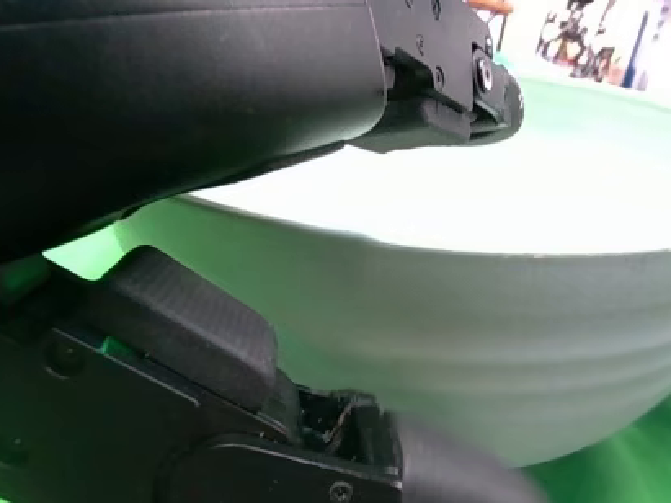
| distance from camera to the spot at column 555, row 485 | 189 millimetres. |
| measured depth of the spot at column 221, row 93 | 79 millimetres. |
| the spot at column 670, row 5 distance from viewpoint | 4644 millimetres. |
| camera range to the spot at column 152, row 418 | 90 millimetres. |
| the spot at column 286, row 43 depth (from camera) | 86 millimetres. |
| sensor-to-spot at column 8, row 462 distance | 90 millimetres. |
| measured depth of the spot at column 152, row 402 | 90 millimetres. |
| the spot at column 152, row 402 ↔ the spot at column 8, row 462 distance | 21 millimetres. |
